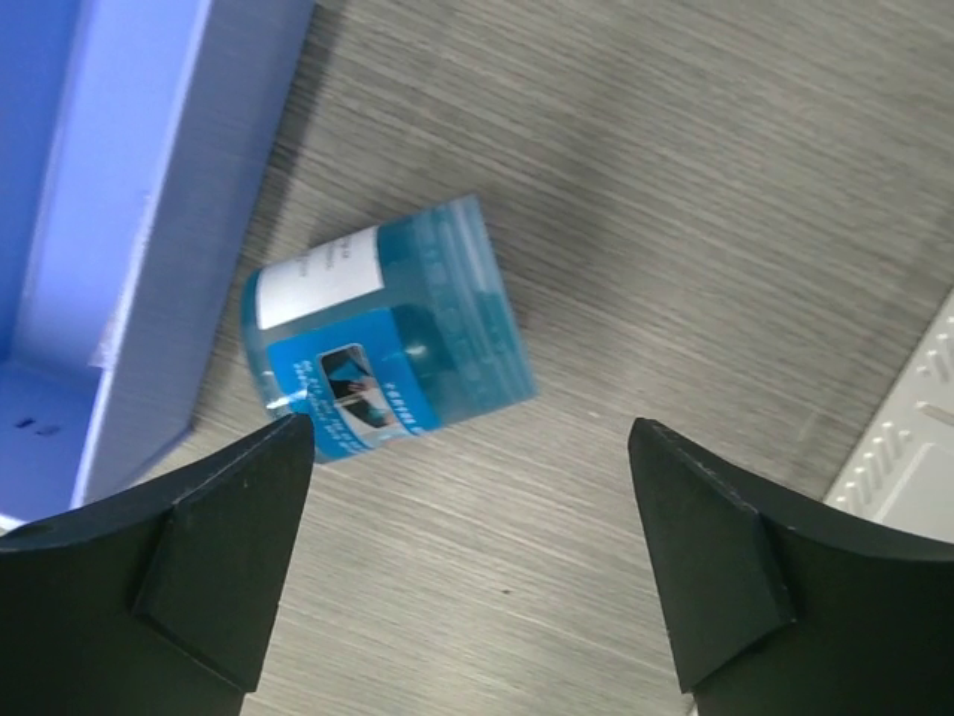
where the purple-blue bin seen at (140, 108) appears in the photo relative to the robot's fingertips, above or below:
above
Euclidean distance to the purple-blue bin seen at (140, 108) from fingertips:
15.8 centimetres
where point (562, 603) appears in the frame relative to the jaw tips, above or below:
below
